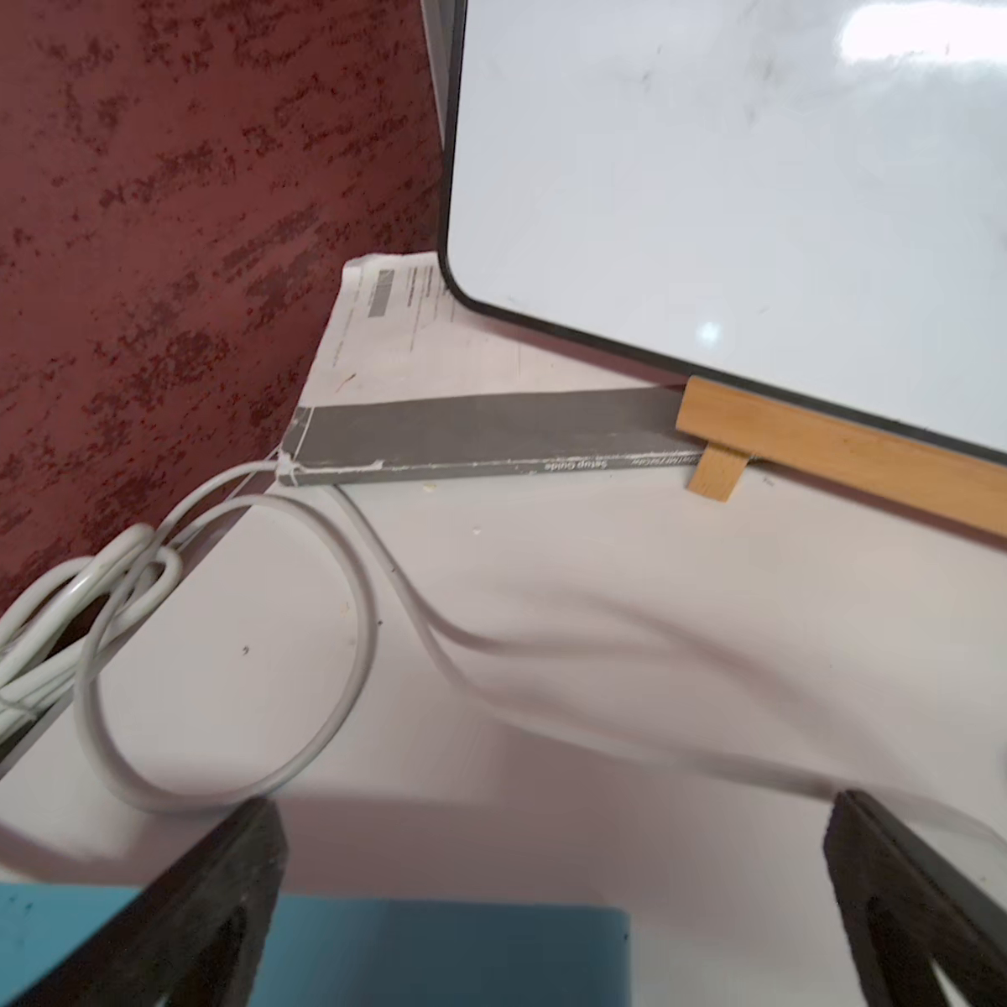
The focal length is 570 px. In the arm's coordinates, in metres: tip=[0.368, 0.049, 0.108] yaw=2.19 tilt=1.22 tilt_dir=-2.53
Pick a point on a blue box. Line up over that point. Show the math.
Blue box: at (295, 951)
Going straight down, the gripper lands at: (555, 921)
Offset right in the image ≈ -0.055 m
Offset up in the image ≈ -0.012 m
Image right, in the arm's axes = (cos(yaw), sin(yaw)) = (cos(2.19), sin(2.19)) = (-0.580, 0.814)
Image up, in the arm's axes = (-sin(yaw), cos(yaw)) = (-0.814, -0.580)
Move = offset right × image right + offset up × image up = -0.055 × (-0.580, 0.814) + (-0.012) × (-0.814, -0.580) = (0.042, -0.038) m
Goal = tip + move = (0.368, 0.049) + (0.042, -0.038) = (0.410, 0.011) m
Length of the move = √(0.042² + (-0.038)²) = 0.057 m
Lined up before moving (within 0.02 m)? 0.057 ≥ 0.02, so no
